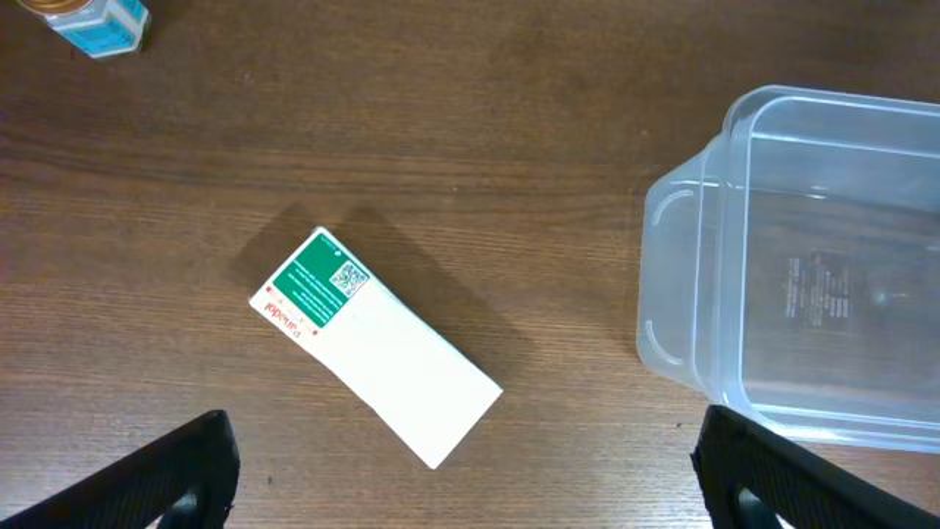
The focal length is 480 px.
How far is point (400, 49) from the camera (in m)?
0.273
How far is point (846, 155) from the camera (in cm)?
22.3
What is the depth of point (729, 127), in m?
0.183
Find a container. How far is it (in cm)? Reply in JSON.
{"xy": [790, 271], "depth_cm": 27.9}
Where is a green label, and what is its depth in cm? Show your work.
Pixel: (320, 278)
Opposite edges: (296, 304), (346, 254)
Size in the image = √((346 - 296)² + (304 - 254)²) = 71 px
Actual size ≈ 3.3 cm
Distance = focal length × actual size / size in the image = 480 × 3.3 / 71 = 22.3 cm
